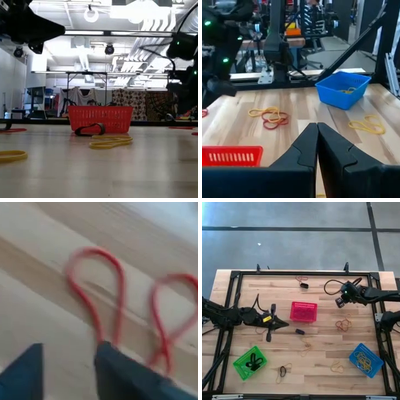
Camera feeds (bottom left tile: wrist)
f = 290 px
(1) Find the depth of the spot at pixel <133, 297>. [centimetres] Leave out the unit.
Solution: 17.3
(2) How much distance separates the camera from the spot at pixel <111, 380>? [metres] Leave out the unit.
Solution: 0.085
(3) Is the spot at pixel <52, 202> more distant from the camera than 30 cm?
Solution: no
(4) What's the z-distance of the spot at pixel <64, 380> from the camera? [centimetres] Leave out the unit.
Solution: 15.1
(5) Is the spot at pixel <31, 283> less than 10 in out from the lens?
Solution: yes
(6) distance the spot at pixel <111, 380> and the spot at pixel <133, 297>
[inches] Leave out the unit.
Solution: 3.7
